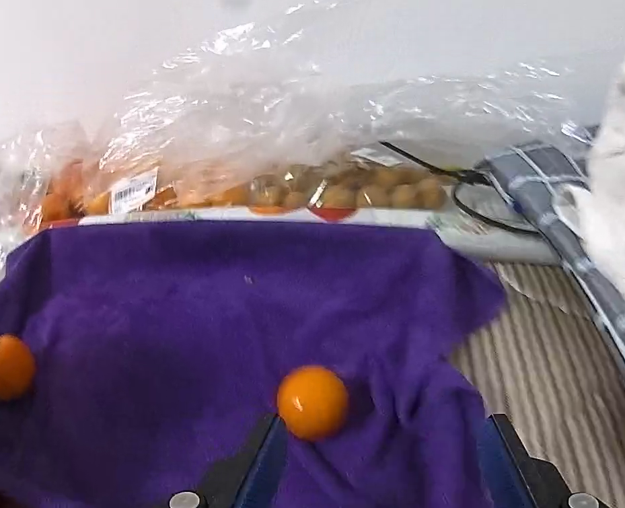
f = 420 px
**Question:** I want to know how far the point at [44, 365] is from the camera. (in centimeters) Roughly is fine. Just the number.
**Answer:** 23

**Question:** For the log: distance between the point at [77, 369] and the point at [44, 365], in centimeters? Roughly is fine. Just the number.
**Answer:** 3

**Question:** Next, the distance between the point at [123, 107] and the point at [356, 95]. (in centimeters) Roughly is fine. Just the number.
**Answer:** 24

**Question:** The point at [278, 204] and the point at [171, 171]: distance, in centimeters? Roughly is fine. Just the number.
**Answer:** 11

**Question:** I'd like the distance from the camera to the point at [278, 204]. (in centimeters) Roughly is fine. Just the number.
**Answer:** 32

